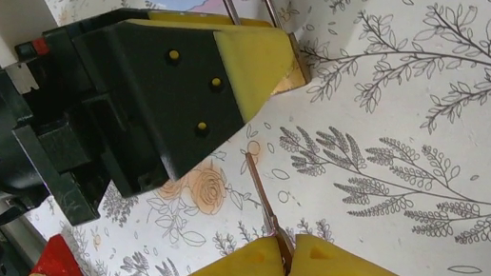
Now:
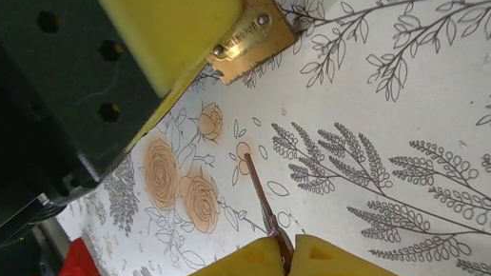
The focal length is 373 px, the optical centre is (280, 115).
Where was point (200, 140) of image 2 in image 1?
hidden
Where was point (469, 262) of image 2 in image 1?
[412, 211]
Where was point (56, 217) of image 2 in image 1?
[26, 217]
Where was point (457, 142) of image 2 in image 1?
[408, 138]
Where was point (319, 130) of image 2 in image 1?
[317, 132]
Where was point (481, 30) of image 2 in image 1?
[425, 74]
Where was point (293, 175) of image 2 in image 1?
[294, 163]
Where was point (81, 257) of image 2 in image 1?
[59, 252]
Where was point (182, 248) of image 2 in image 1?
[183, 230]
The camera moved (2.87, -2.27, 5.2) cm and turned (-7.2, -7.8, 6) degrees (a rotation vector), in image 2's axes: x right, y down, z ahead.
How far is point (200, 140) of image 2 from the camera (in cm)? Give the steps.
Same point in image 1: hidden, so can't triangulate
Depth ≈ 17.4 cm
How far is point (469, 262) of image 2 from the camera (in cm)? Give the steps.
Same point in image 1: (412, 211)
Lens distortion: small
Without the rotation = (412, 211) rotated by (7.2, 7.8, -6) degrees = (476, 149)
Shift in y = 149 − 262 = -113 px
Pixels from centre = 149 − 115 = 34 px
Depth = (focal length × move down − pixels from centre × move ahead) / shift = (373 × (-2.27) − 34 × 5.2) / (-113) = (-846.71 − 176.8) / (-113) = -1023.51 / (-113) = 9.1 cm
